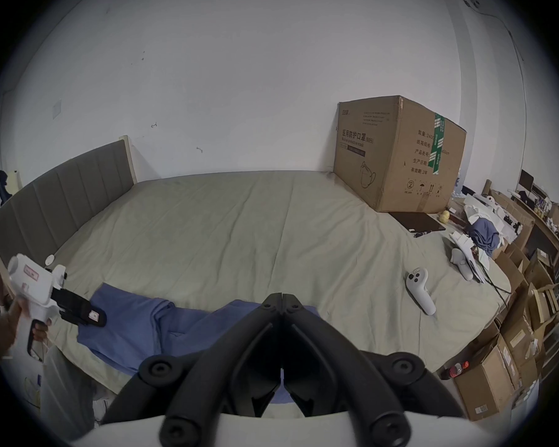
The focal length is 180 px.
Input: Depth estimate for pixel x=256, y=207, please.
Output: ~684 mm
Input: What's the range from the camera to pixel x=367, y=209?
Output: ~700 mm
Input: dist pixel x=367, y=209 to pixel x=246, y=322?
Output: ~745 mm
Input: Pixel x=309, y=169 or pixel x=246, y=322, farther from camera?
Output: Pixel x=309, y=169
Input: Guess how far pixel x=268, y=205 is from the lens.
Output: ~698 mm
